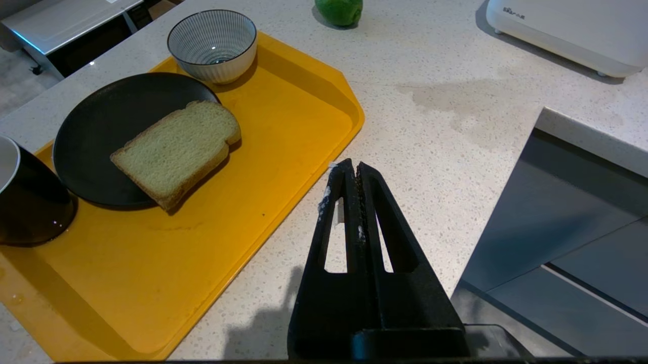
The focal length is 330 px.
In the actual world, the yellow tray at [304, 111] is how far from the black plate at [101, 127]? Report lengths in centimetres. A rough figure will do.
26

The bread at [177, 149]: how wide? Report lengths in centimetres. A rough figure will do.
13

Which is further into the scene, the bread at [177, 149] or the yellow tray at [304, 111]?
yellow tray

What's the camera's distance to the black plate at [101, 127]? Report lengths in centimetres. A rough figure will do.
42

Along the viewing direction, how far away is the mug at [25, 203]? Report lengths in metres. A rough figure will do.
0.31

